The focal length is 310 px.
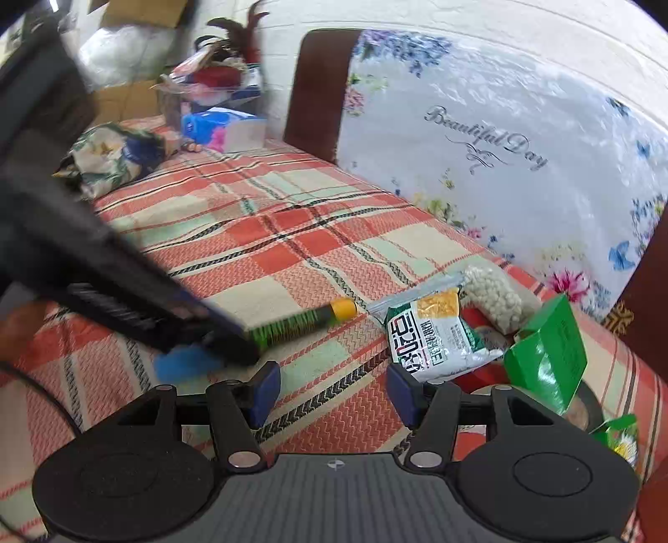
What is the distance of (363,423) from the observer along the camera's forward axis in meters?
0.157

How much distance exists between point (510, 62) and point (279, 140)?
472 millimetres

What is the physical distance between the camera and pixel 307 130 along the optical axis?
52.1 cm

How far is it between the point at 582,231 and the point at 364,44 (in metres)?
0.404

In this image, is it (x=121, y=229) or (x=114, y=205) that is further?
(x=114, y=205)

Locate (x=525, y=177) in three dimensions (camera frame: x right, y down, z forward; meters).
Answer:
(0.217, -0.136, 0.294)

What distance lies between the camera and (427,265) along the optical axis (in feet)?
0.895

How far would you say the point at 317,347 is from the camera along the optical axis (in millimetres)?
192

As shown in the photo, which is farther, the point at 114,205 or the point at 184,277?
the point at 114,205

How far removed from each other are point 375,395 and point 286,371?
53mm

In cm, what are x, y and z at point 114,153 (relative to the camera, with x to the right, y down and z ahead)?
(-31.0, -19.5, 31.2)

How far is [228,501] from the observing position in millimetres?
43

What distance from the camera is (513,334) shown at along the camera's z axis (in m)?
0.193

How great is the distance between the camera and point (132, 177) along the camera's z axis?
0.336 m

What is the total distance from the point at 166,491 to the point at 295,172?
43.5cm

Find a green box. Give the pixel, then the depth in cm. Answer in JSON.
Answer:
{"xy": [547, 355], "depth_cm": 14.5}

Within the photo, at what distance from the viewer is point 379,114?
1.311ft

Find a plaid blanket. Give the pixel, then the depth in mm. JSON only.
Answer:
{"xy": [292, 234], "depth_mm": 285}

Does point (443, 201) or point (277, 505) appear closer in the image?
point (277, 505)
